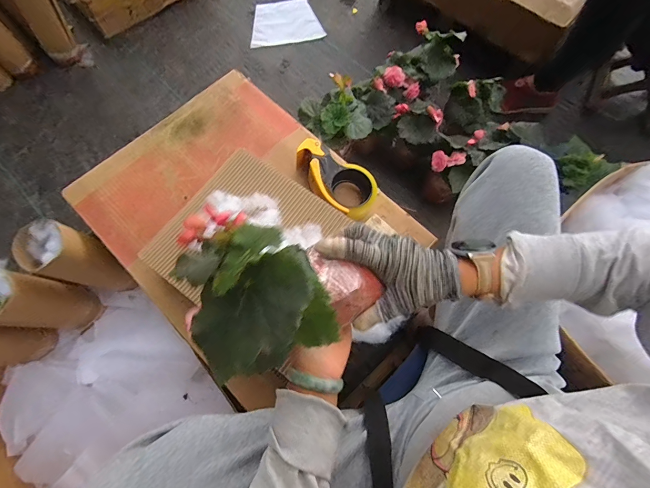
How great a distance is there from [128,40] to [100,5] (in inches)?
3.98

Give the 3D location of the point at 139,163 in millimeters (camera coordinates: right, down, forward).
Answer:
(-374, -162, 631)

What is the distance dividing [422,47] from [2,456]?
130.2cm

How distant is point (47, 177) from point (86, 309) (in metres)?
0.449

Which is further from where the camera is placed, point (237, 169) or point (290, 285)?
point (237, 169)

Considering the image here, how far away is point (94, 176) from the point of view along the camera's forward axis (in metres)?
0.610

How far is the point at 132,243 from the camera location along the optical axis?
1.930 feet

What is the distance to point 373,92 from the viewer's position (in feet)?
2.464

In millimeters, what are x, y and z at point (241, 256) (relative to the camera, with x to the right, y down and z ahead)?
(-67, 10, 250)

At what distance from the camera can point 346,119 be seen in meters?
0.710

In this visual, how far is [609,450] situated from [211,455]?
1.077ft

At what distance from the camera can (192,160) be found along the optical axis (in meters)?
0.637

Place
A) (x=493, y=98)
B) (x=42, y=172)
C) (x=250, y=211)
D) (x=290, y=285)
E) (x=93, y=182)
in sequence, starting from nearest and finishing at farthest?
(x=290, y=285)
(x=250, y=211)
(x=93, y=182)
(x=493, y=98)
(x=42, y=172)

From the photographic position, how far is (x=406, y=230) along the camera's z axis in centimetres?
59.8

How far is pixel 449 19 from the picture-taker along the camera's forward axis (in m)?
0.952

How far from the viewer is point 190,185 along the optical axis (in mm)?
622

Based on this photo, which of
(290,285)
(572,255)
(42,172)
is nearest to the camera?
(290,285)

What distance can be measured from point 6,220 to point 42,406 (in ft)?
1.693

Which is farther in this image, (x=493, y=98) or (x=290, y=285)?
(x=493, y=98)

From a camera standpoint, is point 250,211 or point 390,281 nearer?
point 390,281

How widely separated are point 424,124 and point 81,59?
108.3 centimetres

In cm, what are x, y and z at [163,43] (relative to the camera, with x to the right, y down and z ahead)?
(-53.0, -65.6, 102.6)

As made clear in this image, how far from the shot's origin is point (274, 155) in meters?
0.635
